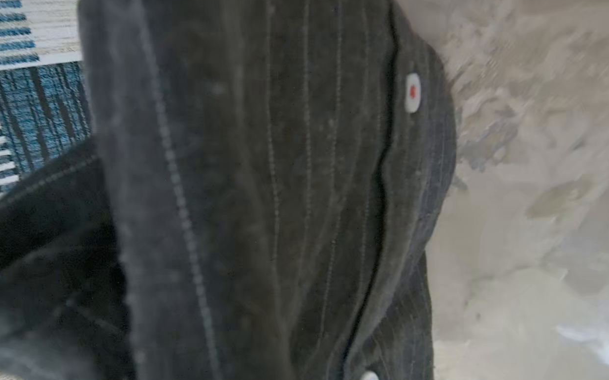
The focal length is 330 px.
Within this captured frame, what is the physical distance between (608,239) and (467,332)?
0.100 meters

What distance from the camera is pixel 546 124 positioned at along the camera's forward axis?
0.181 metres

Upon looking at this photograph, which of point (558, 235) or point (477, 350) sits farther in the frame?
point (477, 350)

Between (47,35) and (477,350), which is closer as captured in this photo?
(477,350)

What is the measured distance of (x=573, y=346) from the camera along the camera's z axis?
19.8cm

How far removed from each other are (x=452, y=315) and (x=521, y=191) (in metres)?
0.097

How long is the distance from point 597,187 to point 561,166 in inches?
0.60

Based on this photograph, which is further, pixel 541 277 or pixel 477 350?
pixel 477 350

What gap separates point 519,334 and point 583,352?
0.027 meters

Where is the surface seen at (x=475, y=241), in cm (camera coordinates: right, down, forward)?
(10.1, 3.0, 22.1)

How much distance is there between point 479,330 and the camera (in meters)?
0.235

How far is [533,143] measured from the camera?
0.186m

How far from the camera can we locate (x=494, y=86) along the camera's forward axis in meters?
0.192

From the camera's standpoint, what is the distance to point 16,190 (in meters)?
0.052

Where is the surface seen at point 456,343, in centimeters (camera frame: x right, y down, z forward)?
(10.5, 10.2, 25.0)

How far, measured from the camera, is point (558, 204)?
186 mm

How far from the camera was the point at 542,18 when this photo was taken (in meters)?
0.172

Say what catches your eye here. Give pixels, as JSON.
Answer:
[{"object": "shirt", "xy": [254, 228]}]
